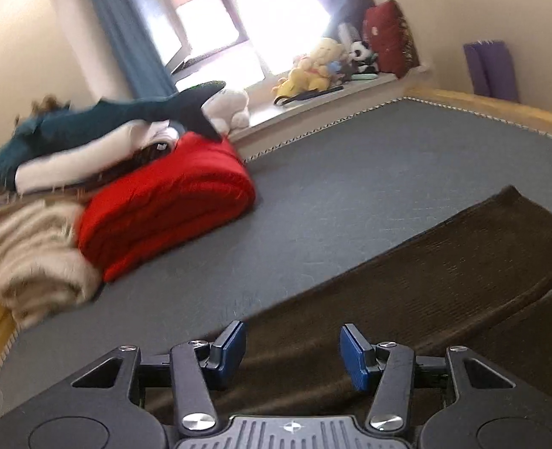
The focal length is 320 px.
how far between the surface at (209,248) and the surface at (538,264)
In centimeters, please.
75.4 cm
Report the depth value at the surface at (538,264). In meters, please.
0.352 m
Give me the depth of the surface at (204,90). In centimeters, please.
93.0 cm
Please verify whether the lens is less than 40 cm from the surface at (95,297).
no
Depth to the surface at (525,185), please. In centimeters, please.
51.1 cm
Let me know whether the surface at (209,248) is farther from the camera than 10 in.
yes
